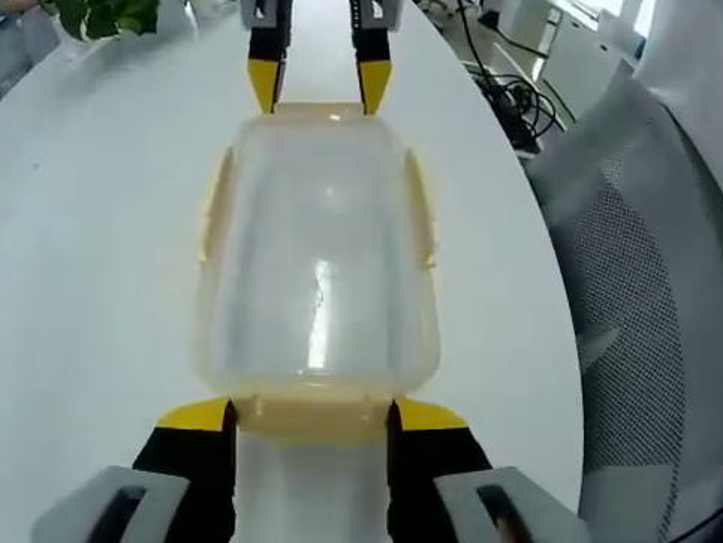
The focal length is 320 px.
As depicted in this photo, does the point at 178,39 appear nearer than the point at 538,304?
No

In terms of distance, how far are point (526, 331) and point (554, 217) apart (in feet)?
0.465

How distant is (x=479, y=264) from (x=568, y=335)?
0.326 ft

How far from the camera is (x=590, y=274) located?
24.6 cm

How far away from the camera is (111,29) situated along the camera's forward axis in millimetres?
313

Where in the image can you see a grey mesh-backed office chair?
(665, 265)

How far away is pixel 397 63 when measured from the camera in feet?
1.217

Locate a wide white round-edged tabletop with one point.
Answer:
[53, 235]

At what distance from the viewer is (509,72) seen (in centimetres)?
53.7

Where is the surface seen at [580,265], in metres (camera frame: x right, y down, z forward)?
(0.215, -0.002, 0.257)

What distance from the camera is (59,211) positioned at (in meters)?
0.218

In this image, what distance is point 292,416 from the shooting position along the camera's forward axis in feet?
0.374

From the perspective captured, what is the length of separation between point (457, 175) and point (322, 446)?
247mm

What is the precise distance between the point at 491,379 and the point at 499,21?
4.031 m

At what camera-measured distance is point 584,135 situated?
0.236 meters

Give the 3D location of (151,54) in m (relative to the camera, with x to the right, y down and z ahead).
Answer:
(-0.369, -0.391, 0.376)

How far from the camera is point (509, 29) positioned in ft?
7.900

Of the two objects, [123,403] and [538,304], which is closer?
[123,403]
